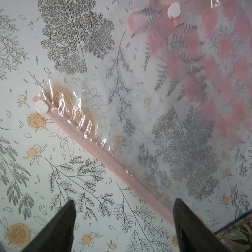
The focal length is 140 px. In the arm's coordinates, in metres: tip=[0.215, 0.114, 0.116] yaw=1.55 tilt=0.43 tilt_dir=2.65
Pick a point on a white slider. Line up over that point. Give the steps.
White slider: pixel (41, 107)
Spot straight below the gripper: (108, 159)
Gap right in the image ≈ -0.081 m
Gap up in the image ≈ 0.065 m
Image right, in the arm's axes = (cos(yaw), sin(yaw)) = (cos(1.55), sin(1.55)) = (0.021, 1.000)
Image up, in the arm's axes = (-sin(yaw), cos(yaw)) = (-1.000, 0.021)
Move = gap right * image right + gap up * image up = -0.081 * (0.021, 1.000) + 0.065 * (-1.000, 0.021) = (-0.067, -0.080) m
Goal = tip + move = (0.215, 0.114) + (-0.067, -0.080) = (0.148, 0.034) m
Distance to move = sqrt((-0.067)^2 + (-0.080)^2) = 0.104 m
Lined up to begin with (within 0.02 m)? 0.104 >= 0.02, so no
